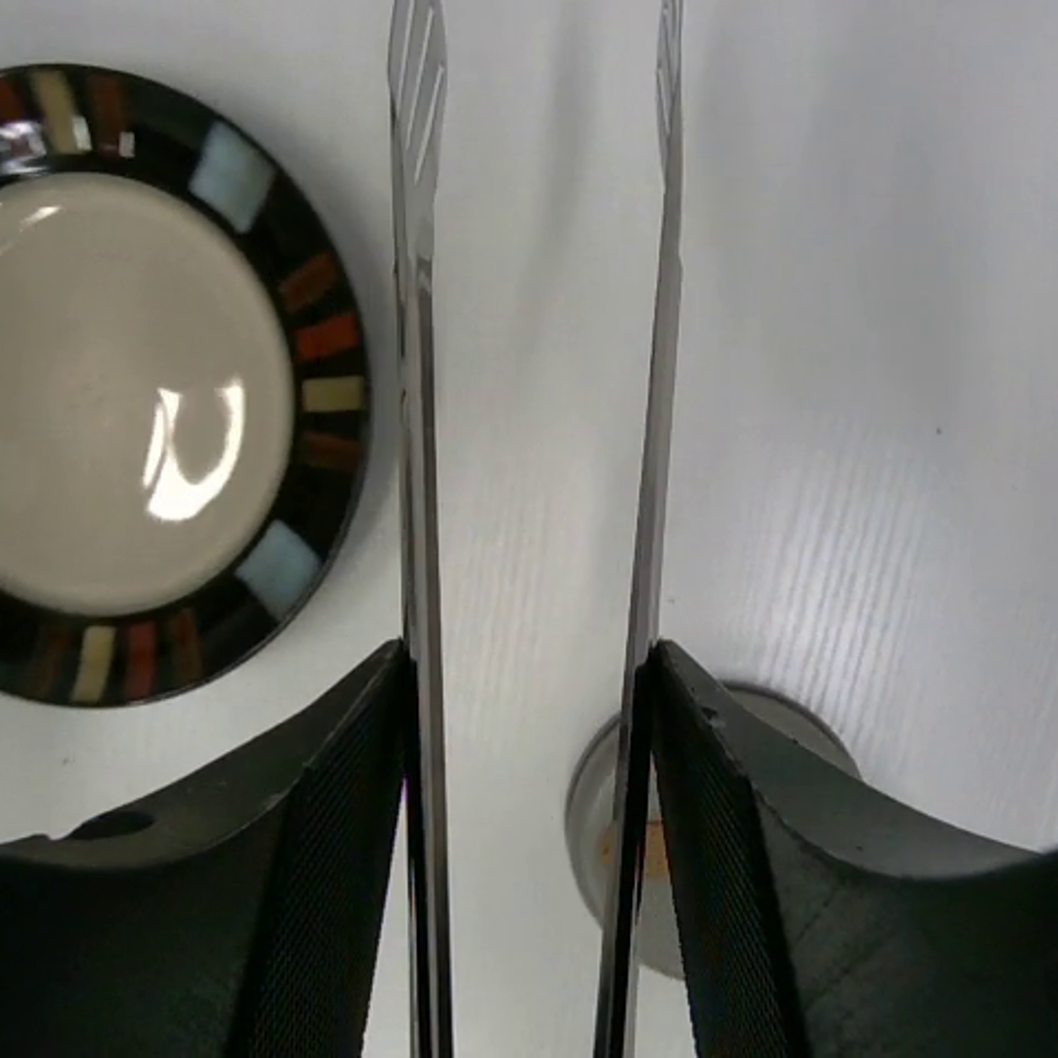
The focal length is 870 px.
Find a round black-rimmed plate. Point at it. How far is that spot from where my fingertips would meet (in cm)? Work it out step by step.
Where the fingertips would meet: at (527, 653), depth ~ 14.9 cm
Round black-rimmed plate: at (56, 607), depth ~ 32.1 cm
Forward = object depth - fingertip depth = 32.1 - 14.9 = 17.2 cm
Right of the fingertips ~ -18.1 cm
Down from the fingertips ~ 0.6 cm
Distance = sqrt(forward**2 + right**2 + down**2) = sqrt(17.2**2 + (-18.1)**2 + 0.6**2) = 25.0 cm
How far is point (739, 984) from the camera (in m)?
0.084
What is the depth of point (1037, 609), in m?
0.299
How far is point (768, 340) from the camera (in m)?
0.297
